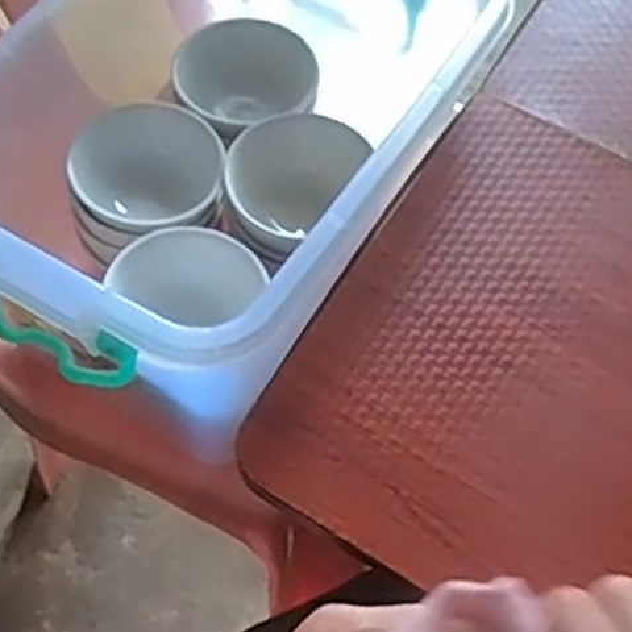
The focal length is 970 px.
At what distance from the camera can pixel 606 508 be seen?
1.614 feet

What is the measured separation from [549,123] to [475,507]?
249 millimetres

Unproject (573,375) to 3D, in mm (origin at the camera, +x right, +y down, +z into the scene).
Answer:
(137, 33, 528)

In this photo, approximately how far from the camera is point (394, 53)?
67.4 centimetres

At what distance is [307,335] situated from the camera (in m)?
0.53

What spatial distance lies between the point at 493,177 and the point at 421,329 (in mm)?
109

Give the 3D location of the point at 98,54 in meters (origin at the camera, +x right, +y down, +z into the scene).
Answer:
(-0.138, -0.163, 0.625)

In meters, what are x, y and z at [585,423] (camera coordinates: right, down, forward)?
(0.141, 0.057, 0.514)

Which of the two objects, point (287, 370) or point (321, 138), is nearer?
point (287, 370)

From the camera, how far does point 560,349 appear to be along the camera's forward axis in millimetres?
536

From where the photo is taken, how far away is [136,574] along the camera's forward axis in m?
0.99

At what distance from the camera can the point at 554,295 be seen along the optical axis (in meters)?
0.55

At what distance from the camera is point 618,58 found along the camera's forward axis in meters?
0.63

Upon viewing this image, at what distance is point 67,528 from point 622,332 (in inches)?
26.58

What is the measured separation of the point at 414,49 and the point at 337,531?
0.34m

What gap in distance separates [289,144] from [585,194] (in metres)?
0.19

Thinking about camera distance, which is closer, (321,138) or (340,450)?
(340,450)

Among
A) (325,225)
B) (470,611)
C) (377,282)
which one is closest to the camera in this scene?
(470,611)

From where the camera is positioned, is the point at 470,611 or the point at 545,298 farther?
the point at 545,298

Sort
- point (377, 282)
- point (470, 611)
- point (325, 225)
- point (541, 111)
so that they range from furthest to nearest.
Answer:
point (541, 111) > point (377, 282) > point (325, 225) > point (470, 611)

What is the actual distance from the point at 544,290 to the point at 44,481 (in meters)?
0.67

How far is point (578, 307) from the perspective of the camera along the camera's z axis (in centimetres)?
54.8

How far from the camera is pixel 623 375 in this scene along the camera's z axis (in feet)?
1.73
